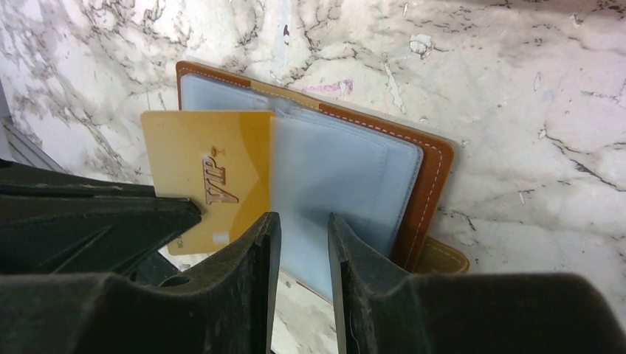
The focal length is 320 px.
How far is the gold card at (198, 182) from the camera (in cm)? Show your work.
Real size ≈ 5.2 cm
Edges: (153, 182), (269, 182)
Size in pixels = 269 - 153 = 116 px
Depth = focal length × real size / size in pixels = 320 × 5.2 / 116 = 14.3 cm
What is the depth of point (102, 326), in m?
0.03
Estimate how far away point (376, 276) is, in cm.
7.6
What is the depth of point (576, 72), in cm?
8.9
